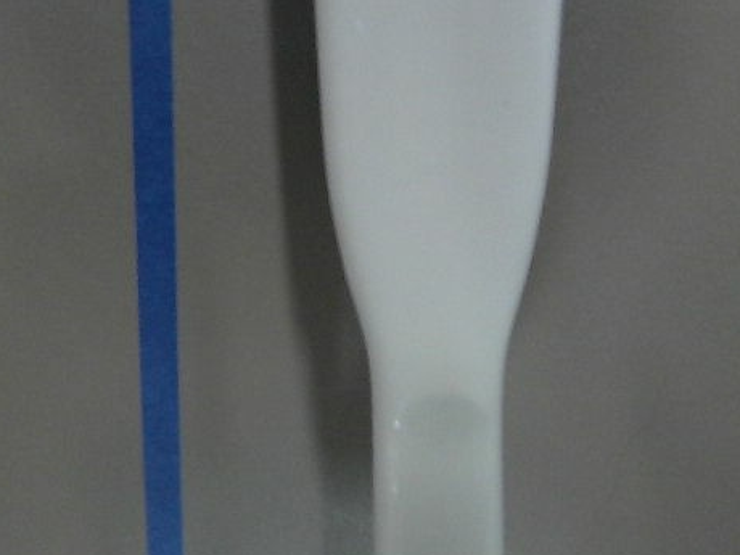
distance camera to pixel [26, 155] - 183 mm
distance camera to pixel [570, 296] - 199 mm
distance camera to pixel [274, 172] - 187 mm
